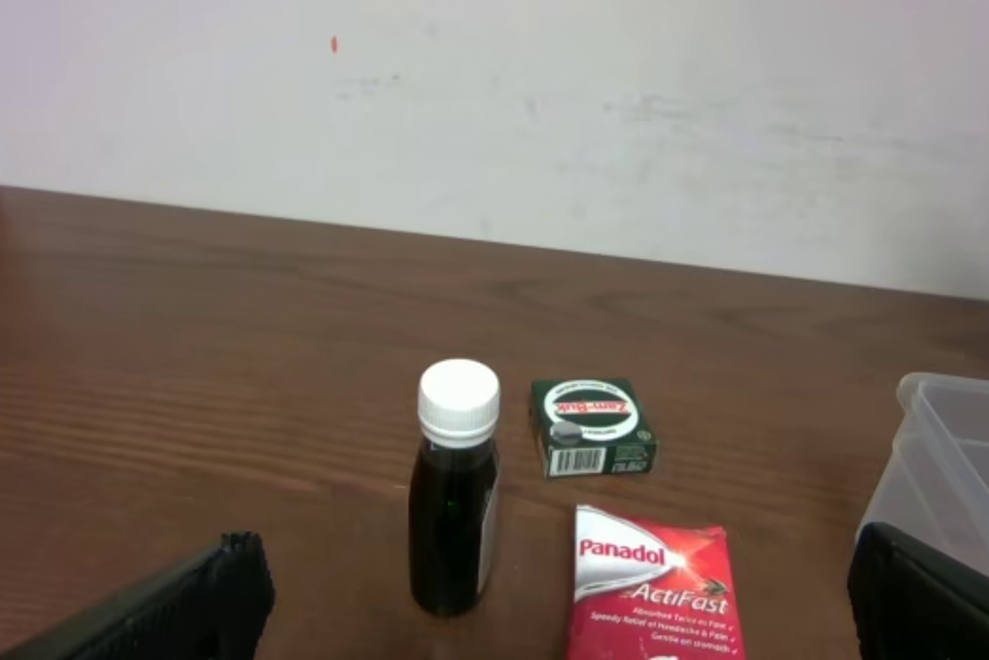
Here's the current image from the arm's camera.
grip width for the bottle	3.3 cm
real distance the bottle at (x=454, y=481) to the packet at (x=657, y=630)	9.7 cm
